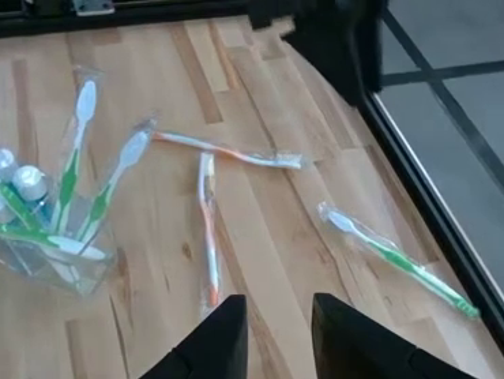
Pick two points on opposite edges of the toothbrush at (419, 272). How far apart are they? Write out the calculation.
True span: about 20.1 cm
Edges: (319, 205), (479, 312)
Apparent span = sqrt((479 - 319)^2 + (312 - 205)^2) = 192 px
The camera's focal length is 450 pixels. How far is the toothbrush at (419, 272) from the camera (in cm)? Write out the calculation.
Distance from the camera = focal length * true span / apparent span = 450 * 20.1 / 192 = 47.1 cm
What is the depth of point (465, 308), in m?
0.457
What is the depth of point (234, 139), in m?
0.542
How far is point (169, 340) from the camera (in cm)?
41.3
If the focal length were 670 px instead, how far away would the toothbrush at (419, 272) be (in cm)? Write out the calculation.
Distance from the camera = focal length * true span / apparent span = 670 * 20.1 / 192 = 70.1 cm
